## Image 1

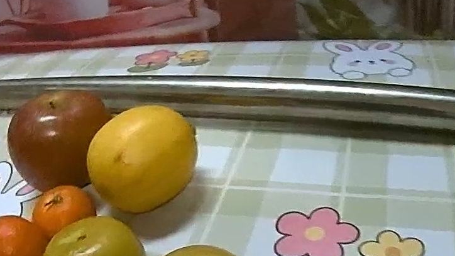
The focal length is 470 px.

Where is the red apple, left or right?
left
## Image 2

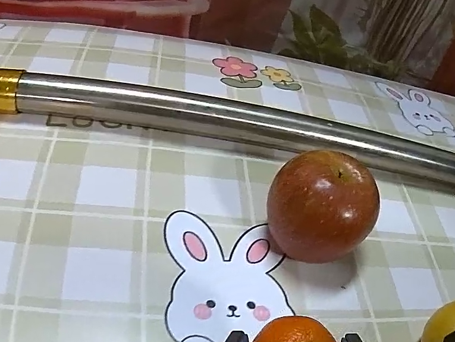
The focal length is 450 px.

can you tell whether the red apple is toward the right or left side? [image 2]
right
